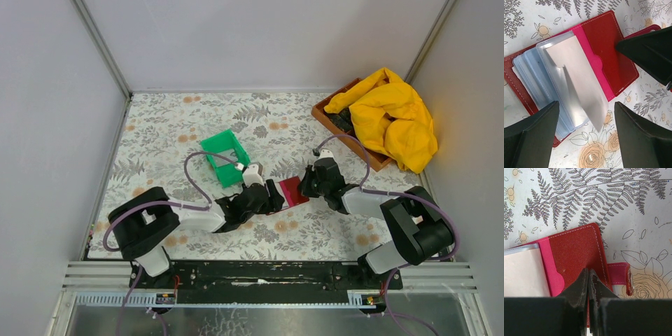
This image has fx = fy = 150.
- end effector tip to the dark red wallet seen at (608, 52) distance: 84 millimeters
